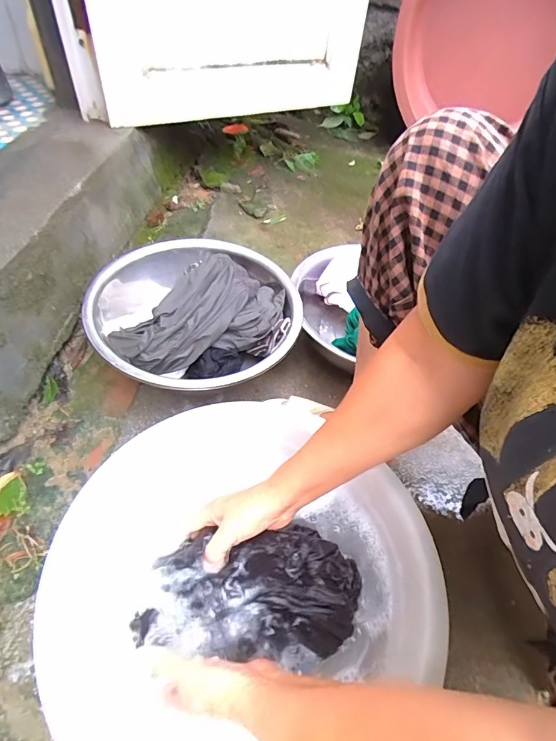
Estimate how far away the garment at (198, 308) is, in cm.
73.2
